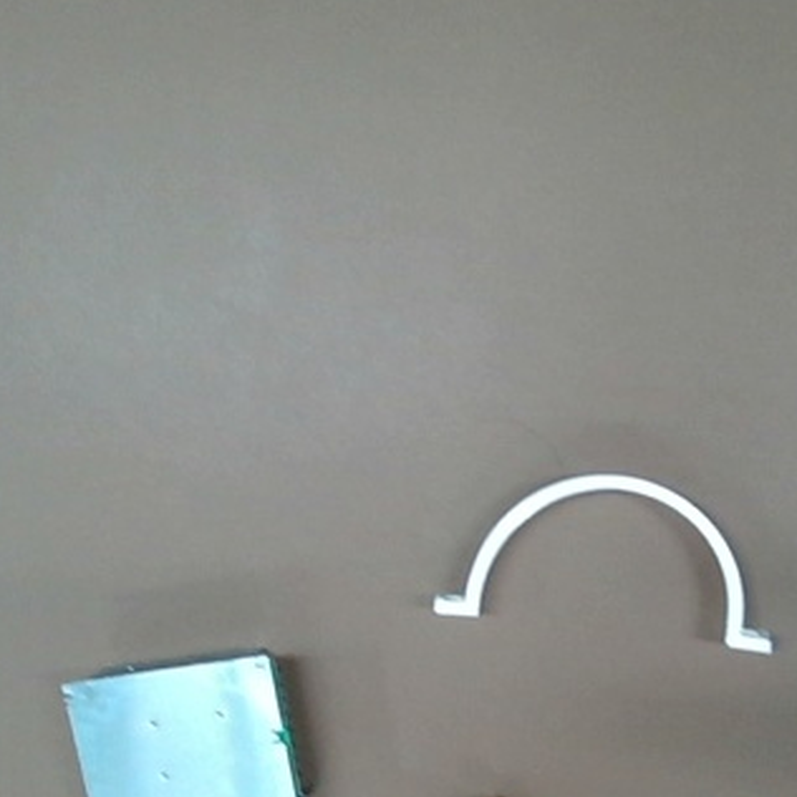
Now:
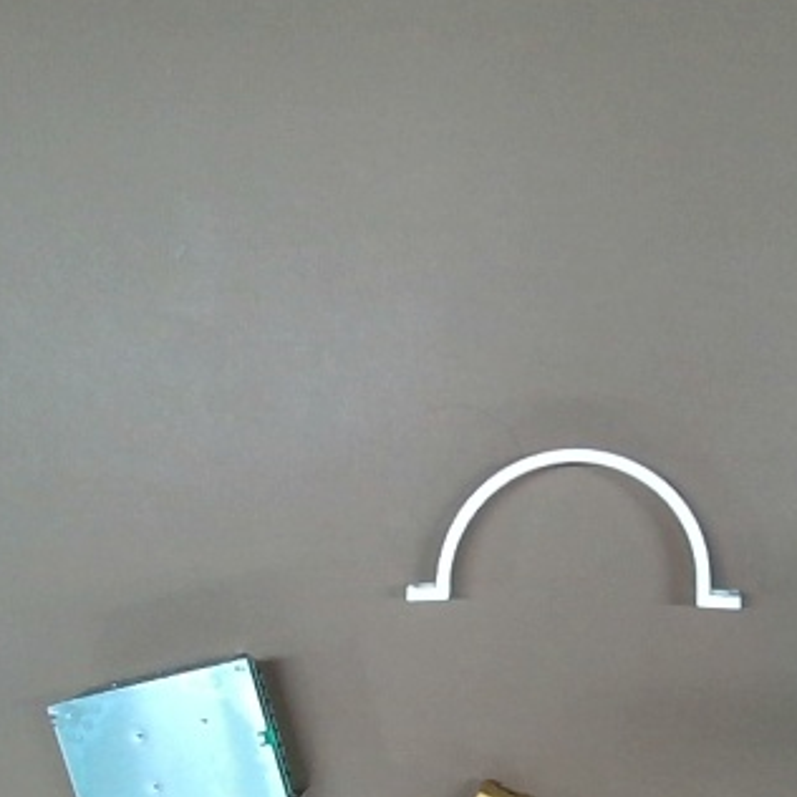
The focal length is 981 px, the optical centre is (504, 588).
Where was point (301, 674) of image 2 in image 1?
[320, 676]
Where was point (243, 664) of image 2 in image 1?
[263, 661]
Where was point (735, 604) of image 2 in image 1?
[765, 646]
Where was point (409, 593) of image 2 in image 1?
[437, 605]
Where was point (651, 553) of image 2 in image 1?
[685, 587]
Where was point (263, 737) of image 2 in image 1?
[277, 735]
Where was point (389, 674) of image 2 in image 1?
[409, 683]
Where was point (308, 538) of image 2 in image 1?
[341, 540]
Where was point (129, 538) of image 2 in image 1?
[159, 523]
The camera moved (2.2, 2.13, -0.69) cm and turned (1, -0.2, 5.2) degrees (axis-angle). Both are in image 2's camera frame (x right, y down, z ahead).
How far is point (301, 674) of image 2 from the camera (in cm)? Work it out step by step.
Match in image 1: (320, 676)
Lens distortion: small
Without the rotation = (320, 676) rotated by (-1, 0.2, -5.2) degrees = (333, 709)
Disparity in y = 709 − 674 = 35 px
Pixels from centre = 709 − 588 = 121 px
Depth = (focal length × move down − pixels from centre × move ahead) / disparity = (981 × 2.13 − 121 × (-0.69)) / 35 = (2089.53 − (-83.49)) / 35 = 2173.02 / 35 = 62.1 cm
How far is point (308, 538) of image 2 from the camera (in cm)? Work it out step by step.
Match in image 1: (341, 540)
Lens distortion: small
Without the rotation = (341, 540) rotated by (-1, 0.2, -5.2) degrees = (342, 572)
Disparity in x = 342 − 308 = 34 px
Pixels from centre = 342 − 504 = -162 px
Depth = (focal length × move right − pixels from centre × move ahead) / disparity = (981 × 2.2 − (-162) × (-0.69)) / 34 = (2158.2 − 111.78) / 34 = 2046.42 / 34 = 60.2 cm
